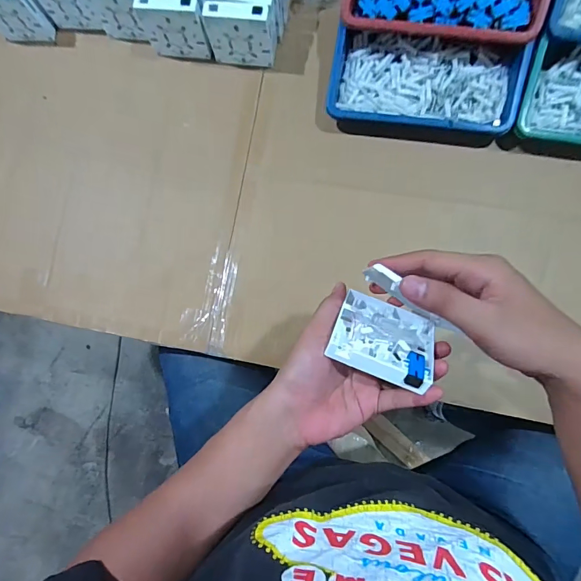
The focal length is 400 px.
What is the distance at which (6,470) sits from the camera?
1257 millimetres

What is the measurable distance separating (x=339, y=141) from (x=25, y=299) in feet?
1.728

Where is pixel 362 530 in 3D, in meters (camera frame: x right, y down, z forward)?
(0.052, 0.175, 0.278)

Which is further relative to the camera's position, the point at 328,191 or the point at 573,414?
the point at 328,191

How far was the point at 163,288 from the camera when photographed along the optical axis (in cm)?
59.1

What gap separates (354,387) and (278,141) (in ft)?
1.296

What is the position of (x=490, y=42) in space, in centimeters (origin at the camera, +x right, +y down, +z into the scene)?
(24.2, -30.0, 55.1)

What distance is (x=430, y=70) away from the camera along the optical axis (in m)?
0.578

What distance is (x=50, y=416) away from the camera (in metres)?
1.285

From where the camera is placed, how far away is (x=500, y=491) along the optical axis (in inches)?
19.83

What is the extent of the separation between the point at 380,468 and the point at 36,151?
2.248ft

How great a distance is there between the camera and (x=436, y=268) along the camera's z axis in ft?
1.086

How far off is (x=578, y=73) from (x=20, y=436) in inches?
65.11

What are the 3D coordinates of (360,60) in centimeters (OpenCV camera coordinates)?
(9.2, -30.6, 59.0)

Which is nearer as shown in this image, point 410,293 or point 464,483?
point 410,293

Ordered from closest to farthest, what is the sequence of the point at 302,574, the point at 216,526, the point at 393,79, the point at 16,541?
the point at 302,574 < the point at 216,526 < the point at 393,79 < the point at 16,541

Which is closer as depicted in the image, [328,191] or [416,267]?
[416,267]

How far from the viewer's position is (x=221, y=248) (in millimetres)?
587

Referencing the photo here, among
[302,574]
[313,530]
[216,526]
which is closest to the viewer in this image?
[302,574]

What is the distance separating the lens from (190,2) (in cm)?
55.6

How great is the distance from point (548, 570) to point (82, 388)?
1.320 metres

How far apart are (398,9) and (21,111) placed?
571 mm

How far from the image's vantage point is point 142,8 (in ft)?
1.847
